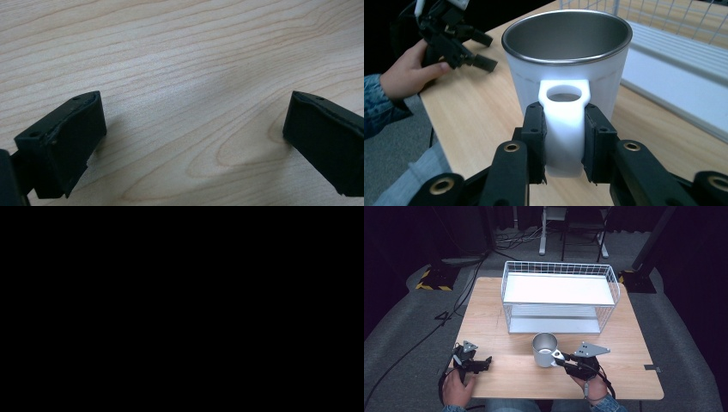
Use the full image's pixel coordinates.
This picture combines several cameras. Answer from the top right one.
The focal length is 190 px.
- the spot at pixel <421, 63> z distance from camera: 0.336 meters
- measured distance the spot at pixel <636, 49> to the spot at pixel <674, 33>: 0.106 meters
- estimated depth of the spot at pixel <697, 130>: 0.221 meters
